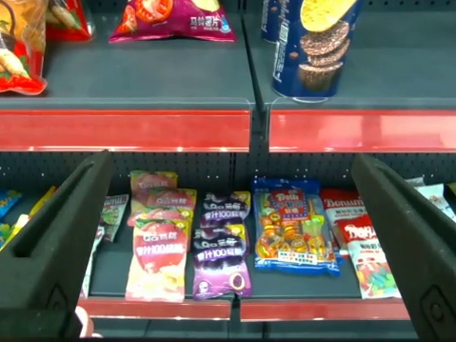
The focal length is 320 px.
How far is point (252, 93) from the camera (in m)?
0.316
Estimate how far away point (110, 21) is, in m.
0.466
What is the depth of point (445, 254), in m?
0.081
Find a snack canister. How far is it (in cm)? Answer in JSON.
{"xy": [318, 20], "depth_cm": 25.4}
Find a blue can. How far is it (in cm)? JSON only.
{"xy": [271, 23], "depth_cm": 40.3}
